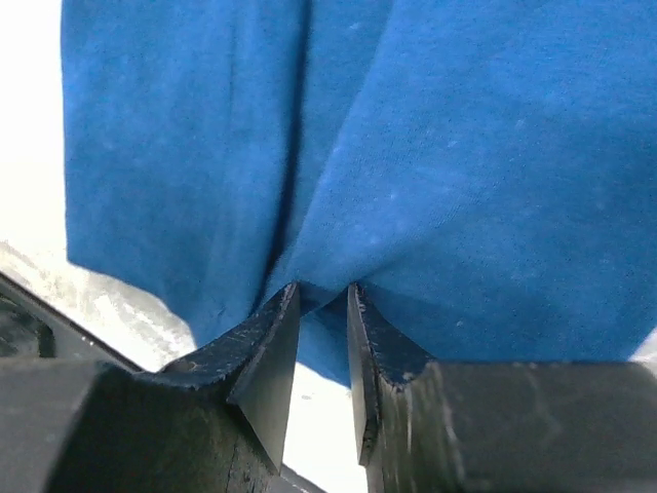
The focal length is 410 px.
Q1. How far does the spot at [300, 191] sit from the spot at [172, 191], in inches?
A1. 2.3 in

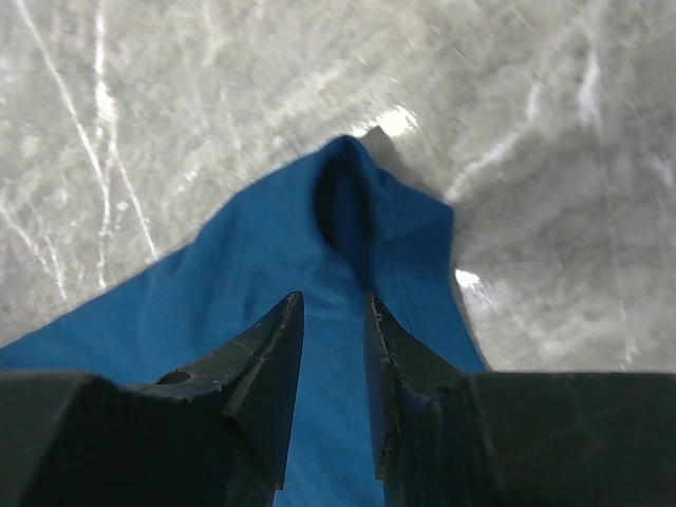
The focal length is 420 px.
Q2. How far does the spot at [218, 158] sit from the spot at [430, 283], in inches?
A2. 4.4 in

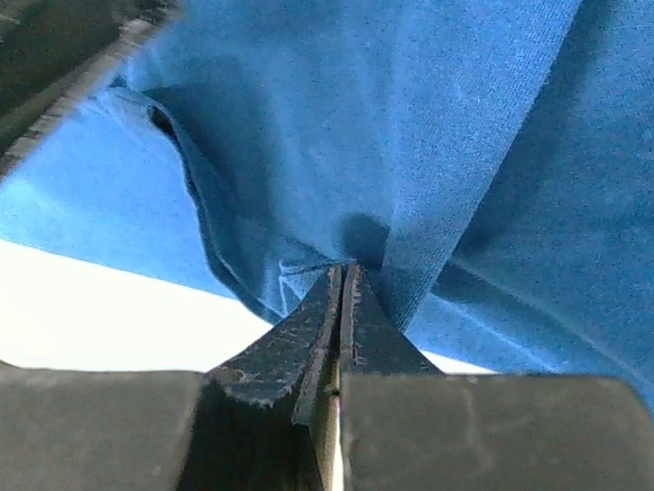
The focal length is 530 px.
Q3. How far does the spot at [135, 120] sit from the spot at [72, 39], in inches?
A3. 2.9 in

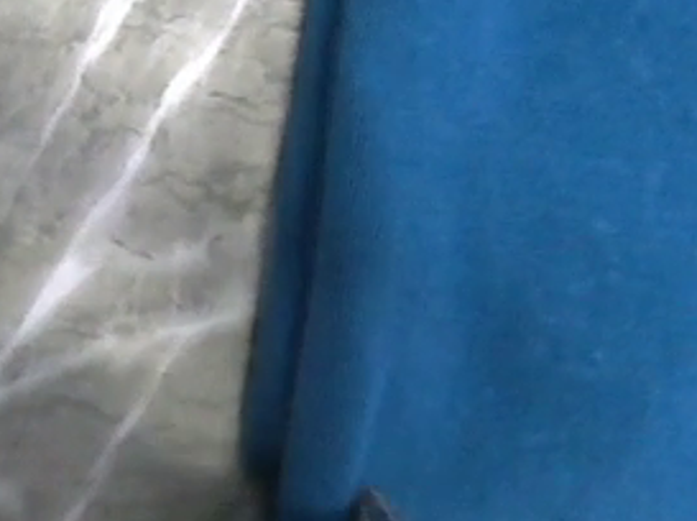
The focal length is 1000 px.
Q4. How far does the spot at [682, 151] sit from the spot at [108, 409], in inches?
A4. 4.1 in

